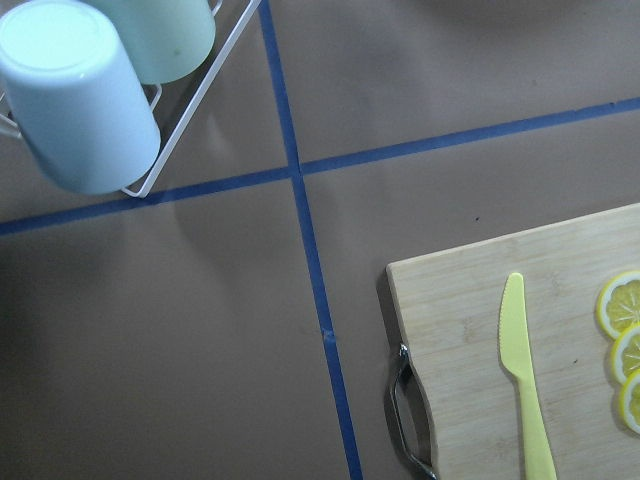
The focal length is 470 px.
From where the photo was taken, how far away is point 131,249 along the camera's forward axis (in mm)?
372

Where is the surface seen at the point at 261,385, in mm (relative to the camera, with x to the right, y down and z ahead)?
(-47, 114, 370)

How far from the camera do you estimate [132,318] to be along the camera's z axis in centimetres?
37.0

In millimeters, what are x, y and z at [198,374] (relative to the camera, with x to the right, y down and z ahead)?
(-97, 105, 369)

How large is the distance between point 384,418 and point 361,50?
0.298m

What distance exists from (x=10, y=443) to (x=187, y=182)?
0.815ft

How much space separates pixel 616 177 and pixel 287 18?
29.9 centimetres

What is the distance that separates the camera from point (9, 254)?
0.369 meters

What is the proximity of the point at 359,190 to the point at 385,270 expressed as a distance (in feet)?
0.223

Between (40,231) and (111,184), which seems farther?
(40,231)

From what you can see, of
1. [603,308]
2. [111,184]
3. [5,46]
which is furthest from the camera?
[603,308]

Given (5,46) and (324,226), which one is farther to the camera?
(324,226)

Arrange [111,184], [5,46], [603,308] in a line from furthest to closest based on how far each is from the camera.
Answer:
[603,308]
[111,184]
[5,46]

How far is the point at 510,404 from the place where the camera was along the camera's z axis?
36.1 cm

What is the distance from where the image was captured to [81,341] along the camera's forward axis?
1.208 ft

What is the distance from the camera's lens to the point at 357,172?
0.377 meters

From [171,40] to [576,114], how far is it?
12.52 inches

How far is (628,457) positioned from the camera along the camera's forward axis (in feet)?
1.211

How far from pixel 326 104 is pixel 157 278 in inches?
7.69

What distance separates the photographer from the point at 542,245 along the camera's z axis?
36.5cm

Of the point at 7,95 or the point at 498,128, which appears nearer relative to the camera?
the point at 7,95

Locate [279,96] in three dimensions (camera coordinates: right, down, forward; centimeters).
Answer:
(-3.3, -11.9, 37.8)

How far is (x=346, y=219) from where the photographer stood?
376 millimetres
